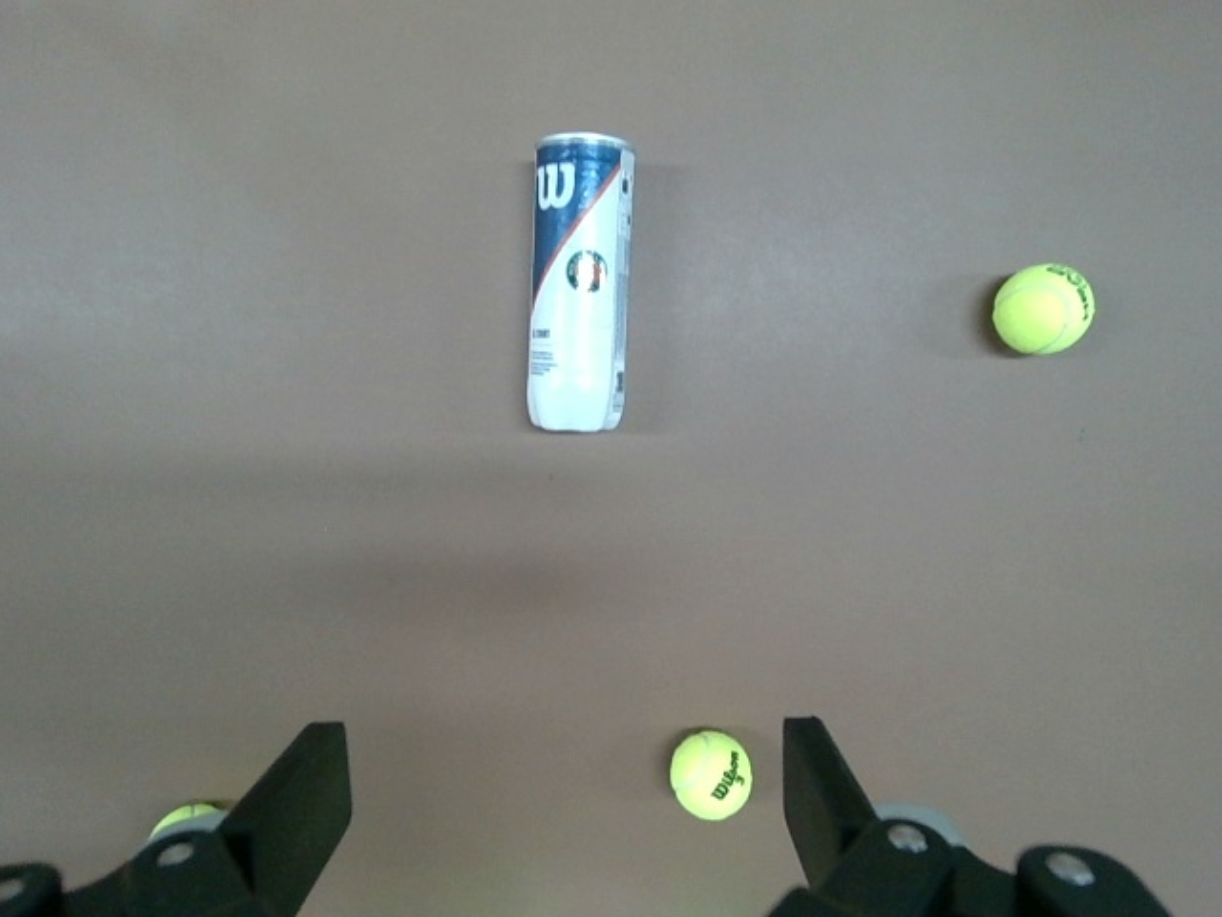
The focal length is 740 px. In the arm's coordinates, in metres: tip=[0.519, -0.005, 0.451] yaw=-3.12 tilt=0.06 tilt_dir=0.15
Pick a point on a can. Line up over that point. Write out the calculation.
Can: pixel (583, 170)
Where the gripper would land: (628, 465)
Offset right in the image ≈ -0.027 m
Offset up in the image ≈ 0.218 m
Image right, in the arm's axes = (cos(yaw), sin(yaw)) = (cos(-3.12), sin(-3.12)) = (-1.000, -0.022)
Image up, in the arm's axes = (-sin(yaw), cos(yaw)) = (0.022, -1.000)
Move = offset right × image right + offset up × image up = -0.027 × (-1.000, -0.022) + 0.218 × (0.022, -1.000) = (0.032, -0.217) m
New position = tip + move = (0.519, -0.005) + (0.032, -0.217) = (0.551, -0.222) m
Length of the move = √(0.032² + (-0.217)²) = 0.219 m
Already lined up (within 0.02 m)? 0.219 ≥ 0.02, so no
